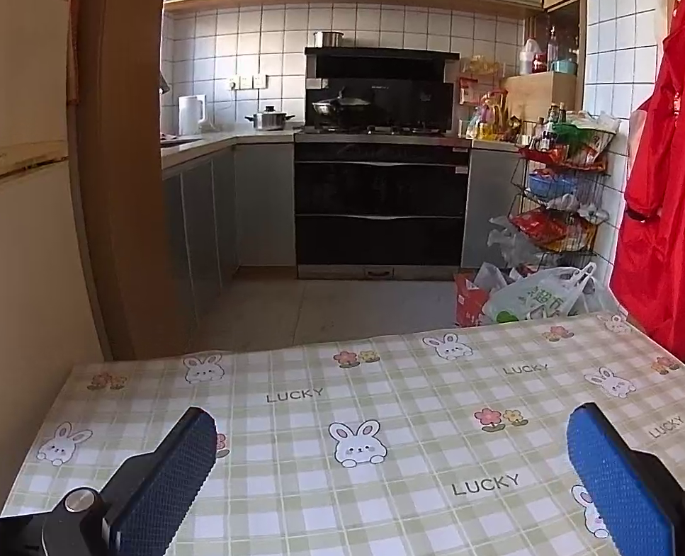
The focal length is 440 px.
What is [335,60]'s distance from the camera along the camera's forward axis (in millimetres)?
2402

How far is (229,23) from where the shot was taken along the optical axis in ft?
7.93

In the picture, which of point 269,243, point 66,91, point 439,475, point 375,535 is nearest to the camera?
point 375,535

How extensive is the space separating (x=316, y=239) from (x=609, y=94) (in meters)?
1.65

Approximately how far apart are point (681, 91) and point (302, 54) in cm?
225.9

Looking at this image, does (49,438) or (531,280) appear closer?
(49,438)

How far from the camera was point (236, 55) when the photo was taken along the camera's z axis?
250.1cm

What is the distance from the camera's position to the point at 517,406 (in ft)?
2.10

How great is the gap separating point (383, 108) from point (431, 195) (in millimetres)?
667

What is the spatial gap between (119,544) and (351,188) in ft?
7.42

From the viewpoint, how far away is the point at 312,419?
0.63 m

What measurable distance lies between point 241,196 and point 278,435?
6.098ft

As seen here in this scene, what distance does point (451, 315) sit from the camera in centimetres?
202.9

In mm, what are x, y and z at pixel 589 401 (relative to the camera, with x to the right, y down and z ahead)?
(414, 211, 633)

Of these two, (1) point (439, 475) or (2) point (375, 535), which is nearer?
(2) point (375, 535)

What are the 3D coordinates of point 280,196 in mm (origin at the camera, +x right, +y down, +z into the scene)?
(-335, -430, 2278)

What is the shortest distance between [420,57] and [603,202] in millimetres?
1409

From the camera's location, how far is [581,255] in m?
1.69

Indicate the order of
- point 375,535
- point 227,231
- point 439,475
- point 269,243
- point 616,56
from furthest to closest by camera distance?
point 269,243
point 227,231
point 616,56
point 439,475
point 375,535

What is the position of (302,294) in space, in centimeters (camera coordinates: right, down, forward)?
(-21.0, 8.7, 225.6)

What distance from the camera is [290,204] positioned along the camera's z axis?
2298 millimetres

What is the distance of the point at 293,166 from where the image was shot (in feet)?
7.27

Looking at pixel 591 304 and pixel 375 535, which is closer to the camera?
pixel 375 535
